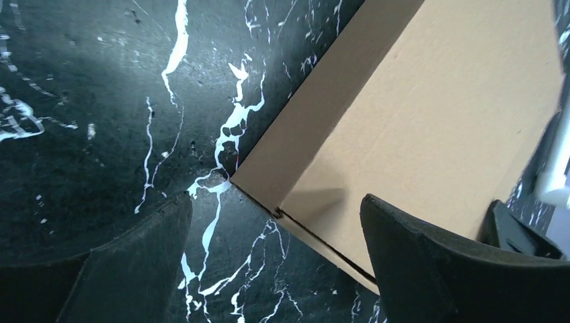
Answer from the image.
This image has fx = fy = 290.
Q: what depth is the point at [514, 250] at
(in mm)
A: 257 mm.
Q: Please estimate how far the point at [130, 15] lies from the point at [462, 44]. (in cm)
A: 19.4 cm.
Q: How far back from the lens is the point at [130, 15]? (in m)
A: 0.139 m.
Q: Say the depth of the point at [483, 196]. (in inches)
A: 9.7 in.
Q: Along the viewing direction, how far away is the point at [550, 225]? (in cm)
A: 59.3 cm.
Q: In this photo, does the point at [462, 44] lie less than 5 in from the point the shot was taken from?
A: No.
